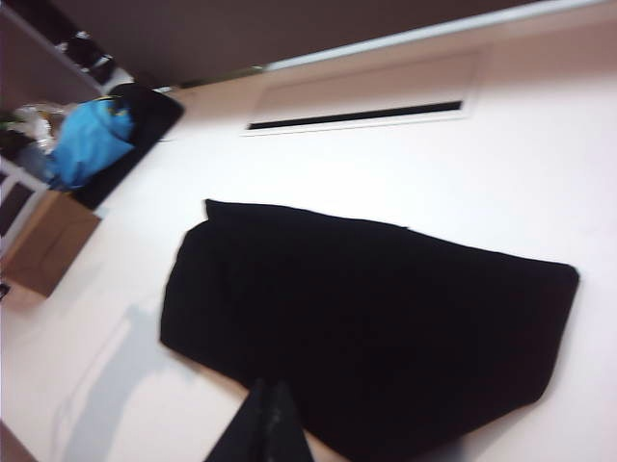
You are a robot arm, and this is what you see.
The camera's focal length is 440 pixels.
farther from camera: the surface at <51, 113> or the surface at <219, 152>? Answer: The surface at <51, 113>
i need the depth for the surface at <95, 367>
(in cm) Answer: Roughly 61.8 centimeters
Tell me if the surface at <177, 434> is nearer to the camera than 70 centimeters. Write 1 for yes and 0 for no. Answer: 1
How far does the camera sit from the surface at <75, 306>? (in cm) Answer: Roughly 73.4 centimeters
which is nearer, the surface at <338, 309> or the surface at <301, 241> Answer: The surface at <338, 309>
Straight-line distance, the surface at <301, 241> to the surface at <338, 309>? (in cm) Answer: Roughly 10.5 centimeters
